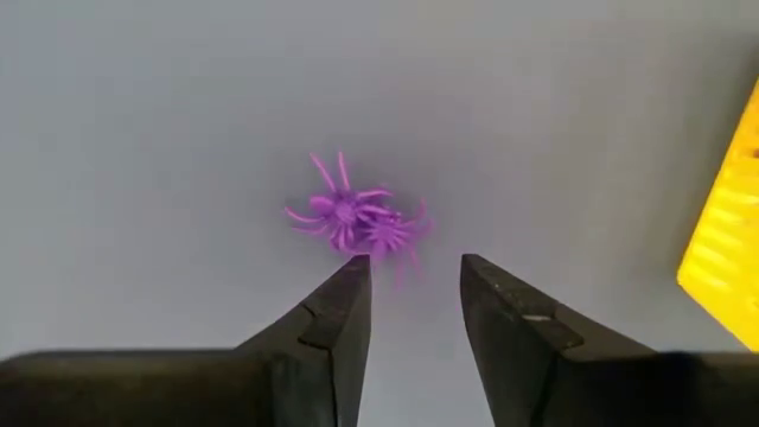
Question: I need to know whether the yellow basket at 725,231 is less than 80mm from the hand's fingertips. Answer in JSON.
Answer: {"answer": false}

